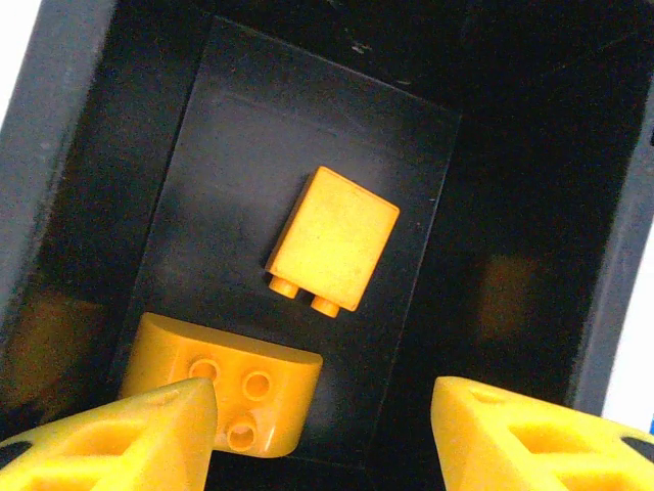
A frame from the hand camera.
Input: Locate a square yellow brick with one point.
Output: [331, 240]
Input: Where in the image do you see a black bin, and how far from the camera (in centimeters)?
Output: [307, 103], 13.8 centimetres
